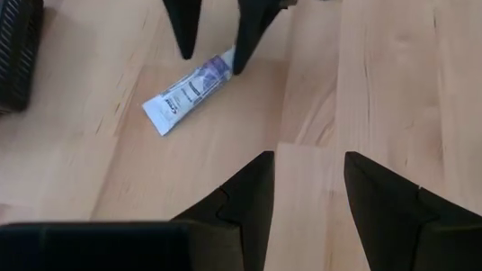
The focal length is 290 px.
### How far would the fingers have to move in a straight line to touch the tube located at (x=185, y=96) (centimetres)? Answer in JSON.
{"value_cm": 17.2}

